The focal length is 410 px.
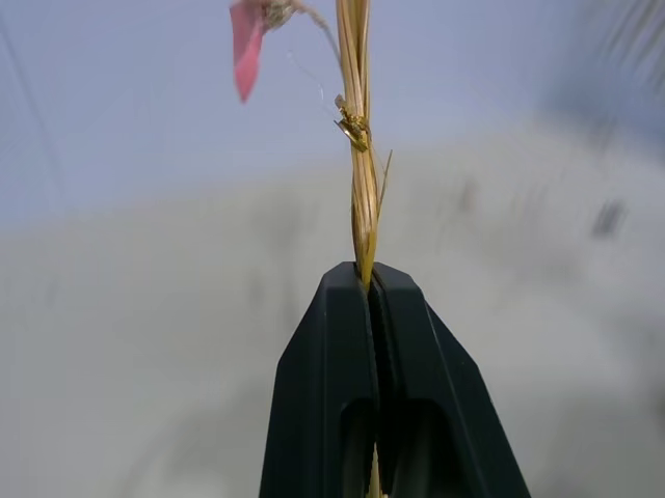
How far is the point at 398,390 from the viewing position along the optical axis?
0.060 meters

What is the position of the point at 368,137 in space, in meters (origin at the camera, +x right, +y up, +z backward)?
(0.008, 0.026, -0.096)

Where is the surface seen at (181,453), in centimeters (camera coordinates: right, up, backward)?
(-9.4, -12.7, -25.4)

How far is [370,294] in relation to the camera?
82 millimetres

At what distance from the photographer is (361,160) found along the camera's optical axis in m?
0.094

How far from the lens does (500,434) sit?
0.193 feet

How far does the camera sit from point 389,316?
2.80 inches

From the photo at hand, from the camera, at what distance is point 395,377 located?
0.062 meters

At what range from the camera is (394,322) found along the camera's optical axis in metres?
0.070

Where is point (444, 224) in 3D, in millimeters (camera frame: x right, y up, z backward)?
(130, 30, -480)

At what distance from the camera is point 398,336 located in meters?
0.067

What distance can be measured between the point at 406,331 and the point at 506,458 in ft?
0.075

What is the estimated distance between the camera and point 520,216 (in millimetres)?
500
